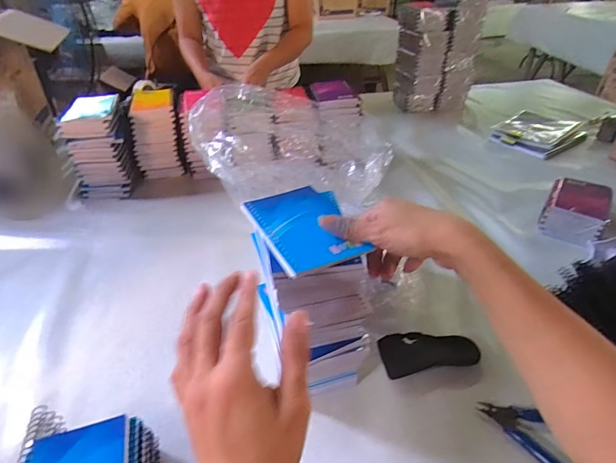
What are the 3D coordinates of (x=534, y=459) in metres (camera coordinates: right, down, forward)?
(0.223, 0.225, 0.390)

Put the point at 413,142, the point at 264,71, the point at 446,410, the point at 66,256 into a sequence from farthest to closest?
the point at 264,71 > the point at 413,142 > the point at 66,256 > the point at 446,410

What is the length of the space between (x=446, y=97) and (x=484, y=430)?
0.971m

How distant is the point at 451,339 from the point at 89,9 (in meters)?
2.783

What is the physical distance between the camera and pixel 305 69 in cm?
262.6

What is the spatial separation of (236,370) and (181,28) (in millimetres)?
1199

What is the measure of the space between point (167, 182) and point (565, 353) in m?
0.771

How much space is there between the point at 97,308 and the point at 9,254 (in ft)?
0.791

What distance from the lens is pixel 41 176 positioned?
80.7 cm

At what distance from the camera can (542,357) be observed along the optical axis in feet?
0.904

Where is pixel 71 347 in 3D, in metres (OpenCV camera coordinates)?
(-0.310, 0.152, 0.518)

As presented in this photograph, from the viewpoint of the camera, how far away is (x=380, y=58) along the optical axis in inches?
92.95

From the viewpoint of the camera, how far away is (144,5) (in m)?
1.770

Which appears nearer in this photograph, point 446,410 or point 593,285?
point 446,410

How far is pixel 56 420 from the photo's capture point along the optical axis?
1.256 ft

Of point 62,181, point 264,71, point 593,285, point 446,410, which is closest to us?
point 446,410

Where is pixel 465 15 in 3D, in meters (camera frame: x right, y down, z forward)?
(0.417, -0.570, 1.044)

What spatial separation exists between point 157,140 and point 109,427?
62.4 centimetres

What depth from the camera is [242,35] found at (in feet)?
3.757

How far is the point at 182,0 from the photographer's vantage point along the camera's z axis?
1.122m

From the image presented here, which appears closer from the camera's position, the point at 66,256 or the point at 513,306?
the point at 513,306

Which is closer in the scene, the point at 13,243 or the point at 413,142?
the point at 13,243

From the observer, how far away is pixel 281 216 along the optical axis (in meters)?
0.389
